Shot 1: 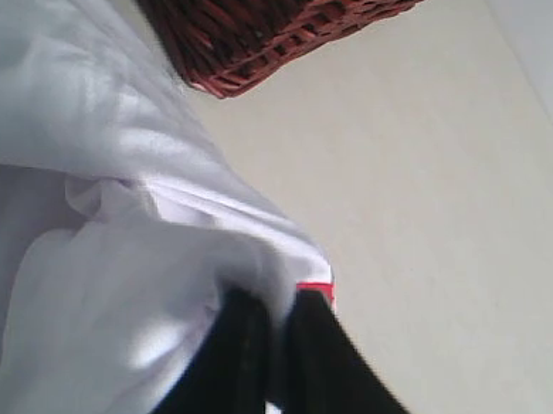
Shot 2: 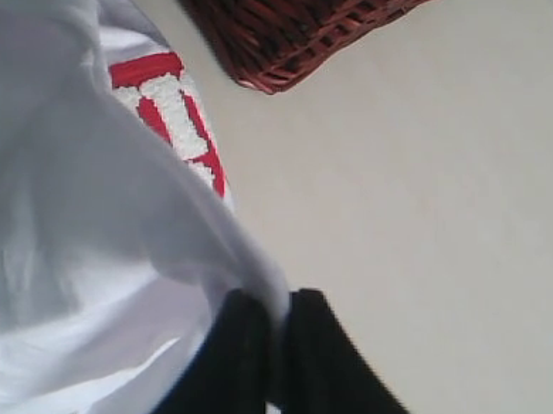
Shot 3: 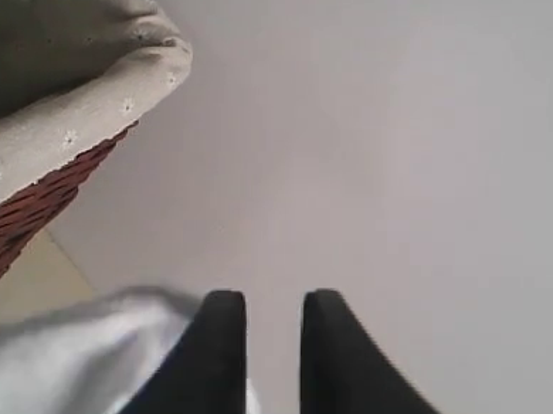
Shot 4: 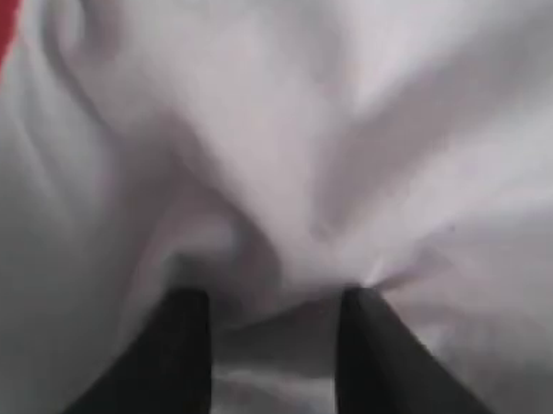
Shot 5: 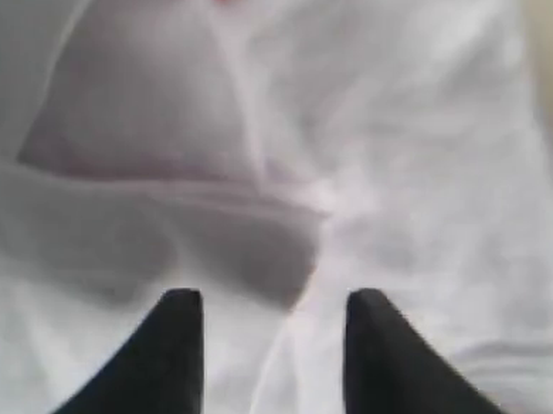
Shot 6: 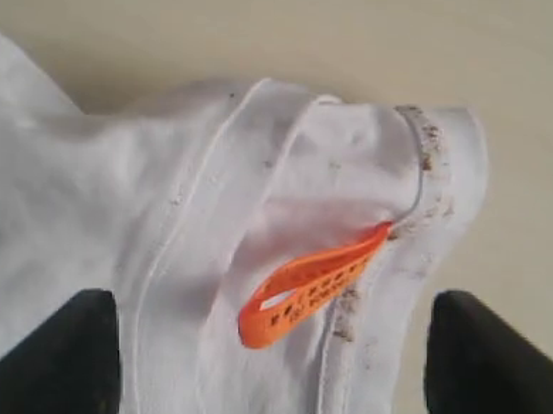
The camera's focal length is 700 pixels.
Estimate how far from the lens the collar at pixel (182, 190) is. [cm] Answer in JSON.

{"answer_cm": 17.8}

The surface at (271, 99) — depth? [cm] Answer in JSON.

{"answer_cm": 19.6}

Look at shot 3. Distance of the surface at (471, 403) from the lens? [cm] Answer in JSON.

{"answer_cm": 54.3}

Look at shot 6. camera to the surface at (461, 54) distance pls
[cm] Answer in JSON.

{"answer_cm": 27.0}

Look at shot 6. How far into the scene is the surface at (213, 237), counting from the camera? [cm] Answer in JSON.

{"answer_cm": 18.8}

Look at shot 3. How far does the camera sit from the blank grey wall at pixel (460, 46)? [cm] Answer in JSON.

{"answer_cm": 44.2}

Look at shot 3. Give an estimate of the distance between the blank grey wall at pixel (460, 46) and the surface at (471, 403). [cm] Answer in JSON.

{"answer_cm": 27.0}

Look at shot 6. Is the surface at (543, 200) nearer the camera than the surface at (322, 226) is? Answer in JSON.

{"answer": false}

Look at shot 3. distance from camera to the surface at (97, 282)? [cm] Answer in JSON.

{"answer_cm": 71.8}

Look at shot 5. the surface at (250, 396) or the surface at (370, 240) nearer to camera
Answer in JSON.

{"answer": "surface at (370, 240)"}

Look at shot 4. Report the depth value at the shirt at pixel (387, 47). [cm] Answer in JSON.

{"answer_cm": 12.5}

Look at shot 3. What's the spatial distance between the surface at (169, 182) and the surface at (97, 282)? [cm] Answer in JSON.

{"answer_cm": 17.0}

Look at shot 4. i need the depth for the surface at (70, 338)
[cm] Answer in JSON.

{"answer_cm": 11.7}

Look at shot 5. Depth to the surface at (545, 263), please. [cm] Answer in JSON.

{"answer_cm": 13.3}

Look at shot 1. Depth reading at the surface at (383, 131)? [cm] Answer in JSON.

{"answer_cm": 52.3}

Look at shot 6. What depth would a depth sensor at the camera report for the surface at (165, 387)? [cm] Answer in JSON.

{"answer_cm": 21.2}

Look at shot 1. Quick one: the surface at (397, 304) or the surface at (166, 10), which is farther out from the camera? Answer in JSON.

{"answer": "surface at (397, 304)"}

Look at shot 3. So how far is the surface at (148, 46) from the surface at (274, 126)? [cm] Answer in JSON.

{"answer_cm": 13.8}

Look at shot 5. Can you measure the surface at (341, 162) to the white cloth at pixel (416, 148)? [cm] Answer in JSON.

{"answer_cm": 1.3}

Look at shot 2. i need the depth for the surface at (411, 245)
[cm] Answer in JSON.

{"answer_cm": 47.2}

